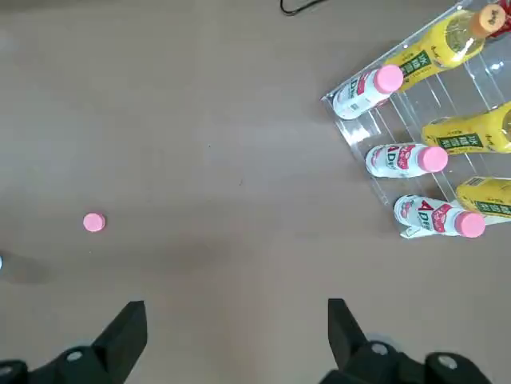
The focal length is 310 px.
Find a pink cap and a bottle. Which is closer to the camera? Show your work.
Pink cap: at (469, 224), depth ≈ 47.6 cm
Bottle: at (394, 160), depth ≈ 53.4 cm
Compare the depths: 47.6 < 53.4
Closer: pink cap
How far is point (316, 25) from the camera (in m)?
0.62
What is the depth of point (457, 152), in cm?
50.3
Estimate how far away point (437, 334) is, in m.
0.70
